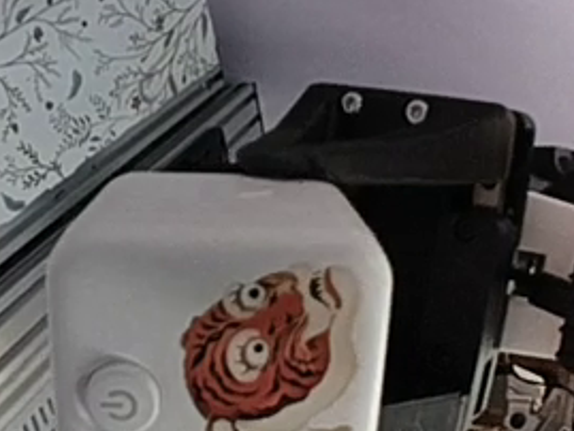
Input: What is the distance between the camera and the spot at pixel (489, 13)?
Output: 0.740 m
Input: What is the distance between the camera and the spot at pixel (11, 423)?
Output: 0.508 m
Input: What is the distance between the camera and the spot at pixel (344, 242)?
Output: 0.113 m
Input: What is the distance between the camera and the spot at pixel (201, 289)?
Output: 0.110 m
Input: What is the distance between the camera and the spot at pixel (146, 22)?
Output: 0.669 m
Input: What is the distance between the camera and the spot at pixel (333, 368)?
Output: 0.116 m
